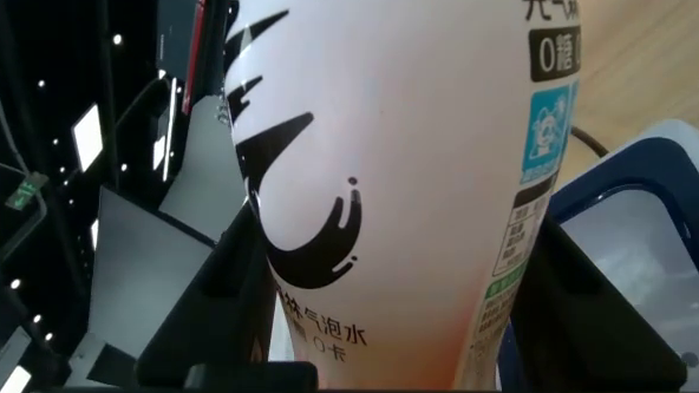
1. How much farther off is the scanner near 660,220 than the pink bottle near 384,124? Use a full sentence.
The camera's distance to the scanner near 660,220 is greater than its distance to the pink bottle near 384,124 by 2.1 inches.
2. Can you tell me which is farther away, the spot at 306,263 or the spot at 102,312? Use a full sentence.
Between the spot at 306,263 and the spot at 102,312, the object deeper in the scene is the spot at 102,312.
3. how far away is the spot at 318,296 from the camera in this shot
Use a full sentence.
From where the picture was taken, the spot at 318,296 is about 3.0 inches away.
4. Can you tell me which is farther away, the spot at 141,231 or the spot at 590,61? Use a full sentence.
Between the spot at 141,231 and the spot at 590,61, the one lying at greater depth is the spot at 141,231.
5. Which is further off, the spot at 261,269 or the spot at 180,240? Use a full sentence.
Given the spot at 261,269 and the spot at 180,240, the farther one from the lens is the spot at 180,240.
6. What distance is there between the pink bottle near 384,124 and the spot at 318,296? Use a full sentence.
As the crow flies, the pink bottle near 384,124 to the spot at 318,296 is 1.4 inches.
